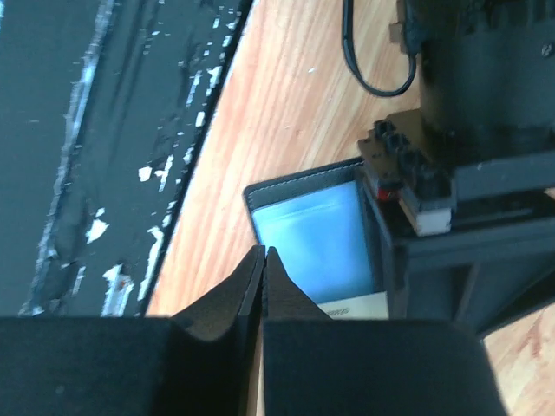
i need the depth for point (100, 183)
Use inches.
around 8.1 inches
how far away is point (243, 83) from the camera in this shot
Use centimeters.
around 19.0 centimeters
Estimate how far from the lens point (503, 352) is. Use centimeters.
around 20.2 centimeters
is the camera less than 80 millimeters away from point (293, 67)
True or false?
false
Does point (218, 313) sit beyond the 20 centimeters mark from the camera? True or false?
false
